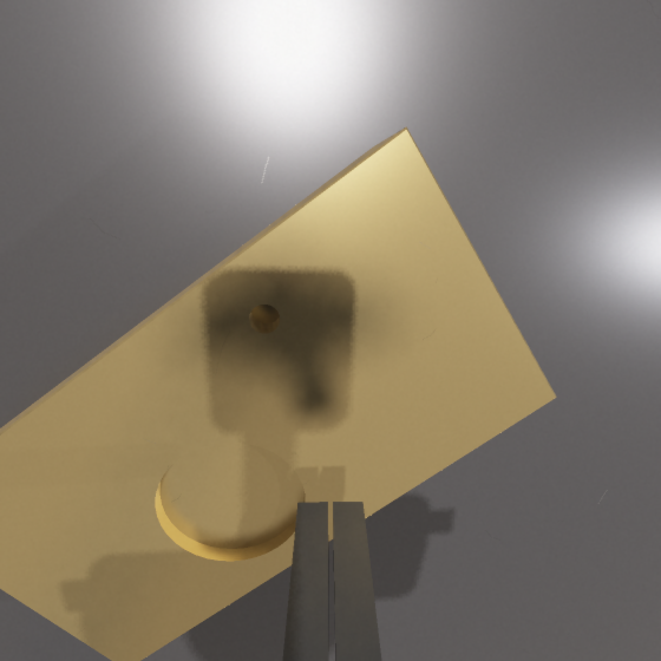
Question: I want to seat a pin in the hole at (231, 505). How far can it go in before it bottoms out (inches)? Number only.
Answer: 0.2

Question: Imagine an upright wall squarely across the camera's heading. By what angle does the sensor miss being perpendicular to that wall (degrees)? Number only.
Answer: 20

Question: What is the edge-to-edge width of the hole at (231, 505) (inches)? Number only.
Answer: 1.7

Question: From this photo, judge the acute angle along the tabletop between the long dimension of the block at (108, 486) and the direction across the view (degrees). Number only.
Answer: 35

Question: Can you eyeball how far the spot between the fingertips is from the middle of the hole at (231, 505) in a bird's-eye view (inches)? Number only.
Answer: 1.3

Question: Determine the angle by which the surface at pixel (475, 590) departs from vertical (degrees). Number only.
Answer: 90

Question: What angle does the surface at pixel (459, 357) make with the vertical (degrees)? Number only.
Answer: 90

